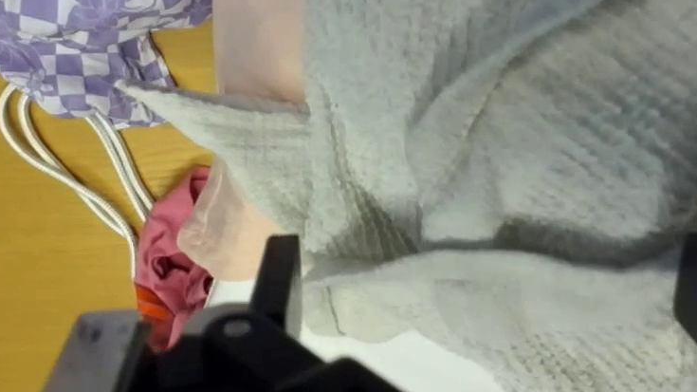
> Is it more than 57 cm from the camera to the pink cloth near column 258, row 26?
No
> How far back from the lens is pixel column 120, row 67?
Somewhere near 43.4 cm.
> Which is farther out, pixel column 31, row 85 or pixel column 220, row 237?
I think pixel column 31, row 85.
> What's the depth of pixel column 146, row 205 in this frame?
Roughly 50.8 cm.
> Depth reading at pixel column 96, row 199?
I'd estimate 50.9 cm.
> What's the distance to pixel column 64, row 83 from the camera position?
About 41.9 cm.
